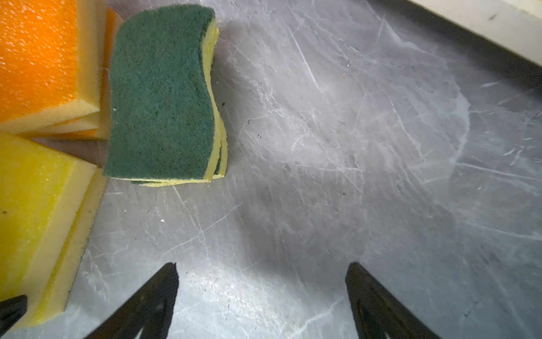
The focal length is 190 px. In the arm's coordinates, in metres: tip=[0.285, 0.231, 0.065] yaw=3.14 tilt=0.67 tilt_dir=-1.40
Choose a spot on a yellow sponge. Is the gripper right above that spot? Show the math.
Yellow sponge: at (44, 178)
Where the gripper would land: (272, 247)
Offset right in the picture ≈ -0.156 m
Offset up in the picture ≈ 0.049 m
Picture right, in the arm's axes = (cos(yaw), sin(yaw)) = (cos(3.14), sin(3.14)) = (-1.000, 0.002)
Picture up, in the arm's axes = (-sin(yaw), cos(yaw)) = (-0.002, -1.000)
Move = offset right × picture right + offset up × picture up = -0.156 × (-1.000, 0.002) + 0.049 × (-0.002, -1.000) = (0.156, -0.049) m
Goal = tip + move = (0.285, 0.231) + (0.156, -0.049) = (0.441, 0.182) m
Distance to move = √(0.156² + (-0.049)²) = 0.164 m
Lined up (within 0.02 m)? 0.164 ≥ 0.02, so no
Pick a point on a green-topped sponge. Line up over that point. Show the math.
Green-topped sponge: at (168, 144)
Where the gripper would land: (272, 247)
Offset right in the picture ≈ -0.056 m
Offset up in the picture ≈ 0.065 m
Picture right, in the arm's axes = (cos(yaw), sin(yaw)) = (cos(3.14), sin(3.14)) = (-1.000, 0.002)
Picture up, in the arm's axes = (-sin(yaw), cos(yaw)) = (-0.002, -1.000)
Move = offset right × picture right + offset up × picture up = -0.056 × (-1.000, 0.002) + 0.065 × (-0.002, -1.000) = (0.056, -0.065) m
Goal = tip + move = (0.285, 0.231) + (0.056, -0.065) = (0.341, 0.166) m
Distance to move = √(0.056² + (-0.065)²) = 0.086 m
Already lined up (within 0.02 m)? 0.086 ≥ 0.02, so no
